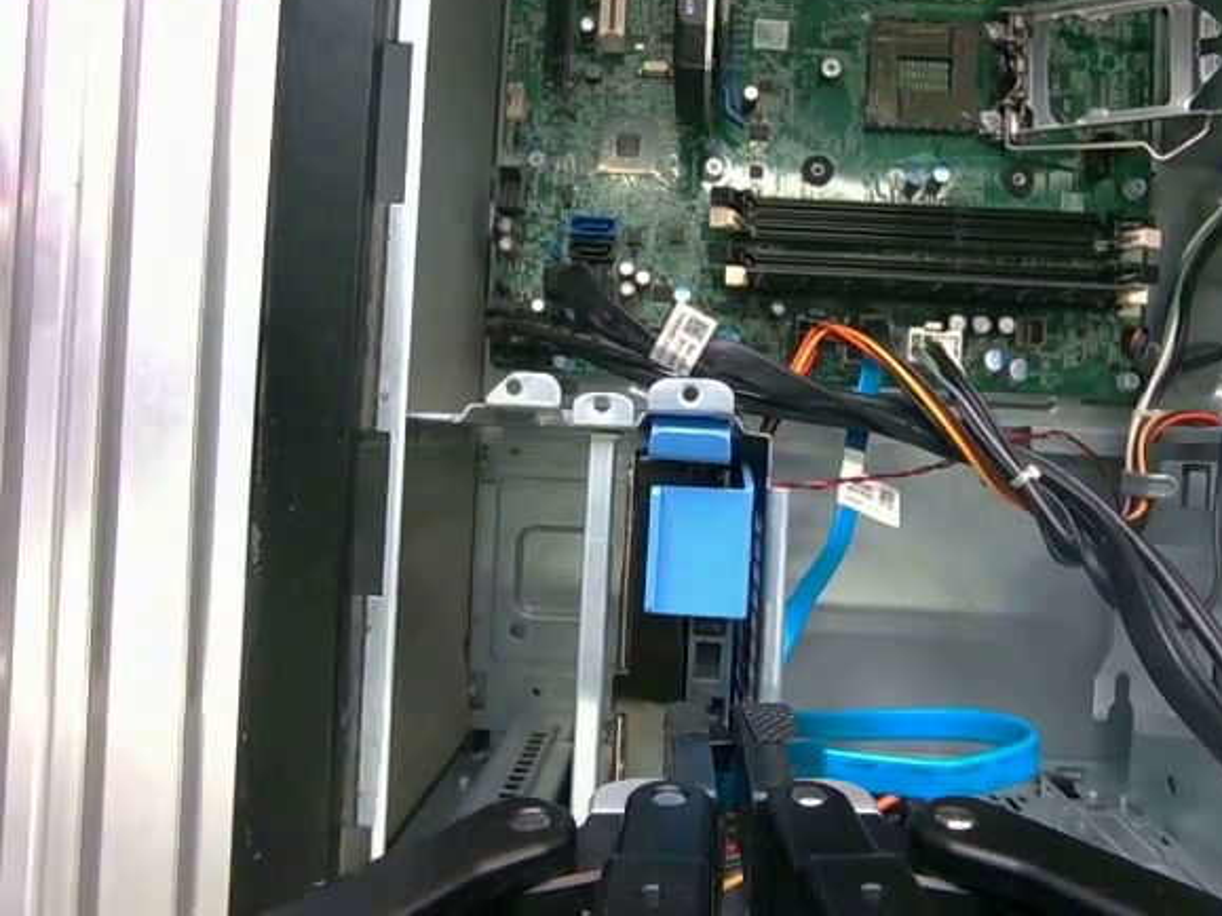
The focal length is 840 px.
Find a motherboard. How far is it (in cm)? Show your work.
Location: (762, 123)
Opposite edges: (502, 133), (1147, 152)
Span in pixels = √((1147 - 502)² + (152 - 133)²) = 645 px
Actual span ≈ 24.1 cm
Distance from the camera = focal length × actual span / span in pixels = 840 × 24.1 / 645 = 31.4 cm
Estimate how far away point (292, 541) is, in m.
0.156
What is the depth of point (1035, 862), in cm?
9.6
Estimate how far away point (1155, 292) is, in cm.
31.3
